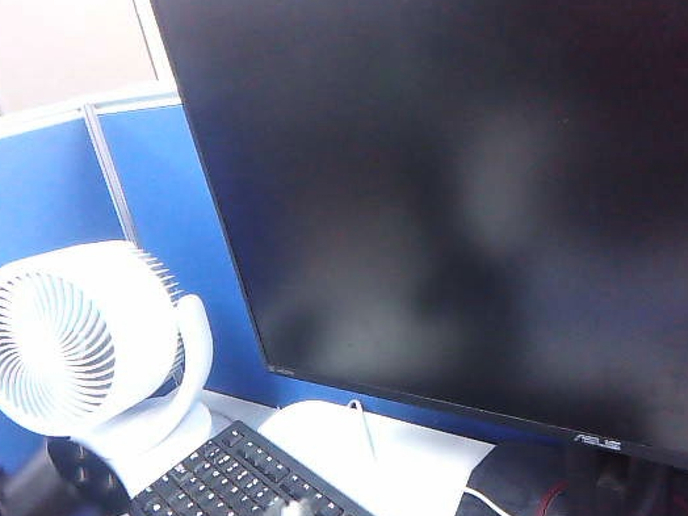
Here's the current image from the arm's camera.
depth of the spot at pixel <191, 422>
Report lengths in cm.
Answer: ~73.0 cm
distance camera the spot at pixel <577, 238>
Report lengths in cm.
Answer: ~34.4 cm
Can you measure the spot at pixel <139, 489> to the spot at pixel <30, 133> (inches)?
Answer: ~17.8 in
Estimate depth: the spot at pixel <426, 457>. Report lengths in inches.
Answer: ~24.0 in
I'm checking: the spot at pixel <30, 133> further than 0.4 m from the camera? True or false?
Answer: true
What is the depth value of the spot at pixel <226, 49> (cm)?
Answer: ~45.0 cm
